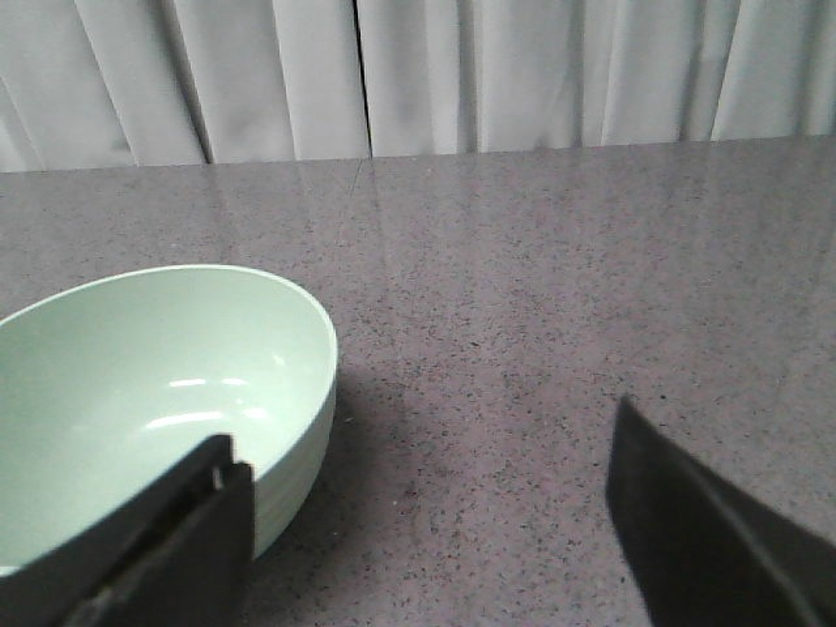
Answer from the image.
What's the distance from my viewpoint to the bowl at pixel (128, 366)?
38.3 centimeters.

Which direction and how far sideways to align the fingertips with the bowl at pixel (128, 366)?
17.4 centimeters left.

